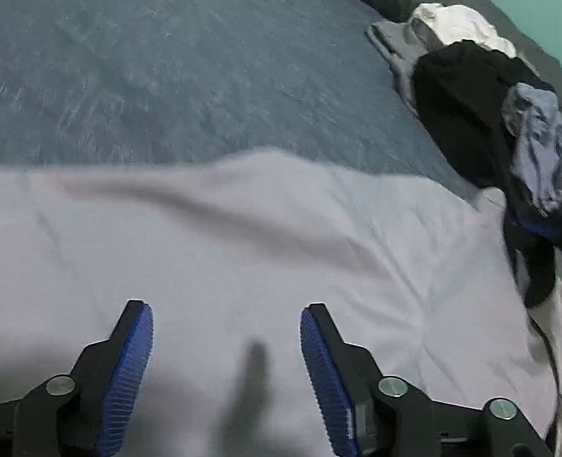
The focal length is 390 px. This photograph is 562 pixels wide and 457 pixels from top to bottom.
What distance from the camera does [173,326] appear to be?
0.154 meters

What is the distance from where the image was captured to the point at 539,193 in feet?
1.703

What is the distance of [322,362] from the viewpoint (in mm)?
98

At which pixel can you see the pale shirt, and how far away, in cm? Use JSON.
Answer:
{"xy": [97, 269], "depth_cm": 14.9}

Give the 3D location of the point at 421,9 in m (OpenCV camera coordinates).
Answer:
(0.287, -0.414, 0.635)

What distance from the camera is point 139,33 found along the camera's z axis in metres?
0.279

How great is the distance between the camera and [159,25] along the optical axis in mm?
300

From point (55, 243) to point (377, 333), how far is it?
0.554 ft

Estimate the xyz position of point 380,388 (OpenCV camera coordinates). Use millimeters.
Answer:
(23, 37, 82)

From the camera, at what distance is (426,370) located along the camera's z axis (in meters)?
0.213

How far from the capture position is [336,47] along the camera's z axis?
480 mm

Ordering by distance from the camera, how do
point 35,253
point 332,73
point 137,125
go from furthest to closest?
point 332,73, point 137,125, point 35,253

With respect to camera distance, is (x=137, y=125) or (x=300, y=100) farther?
(x=300, y=100)

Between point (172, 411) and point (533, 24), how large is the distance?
4.201 feet

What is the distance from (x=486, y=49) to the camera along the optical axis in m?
0.624

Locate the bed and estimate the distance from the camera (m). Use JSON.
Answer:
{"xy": [2, 28], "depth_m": 0.198}

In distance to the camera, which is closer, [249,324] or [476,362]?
[249,324]

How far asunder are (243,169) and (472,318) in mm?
210
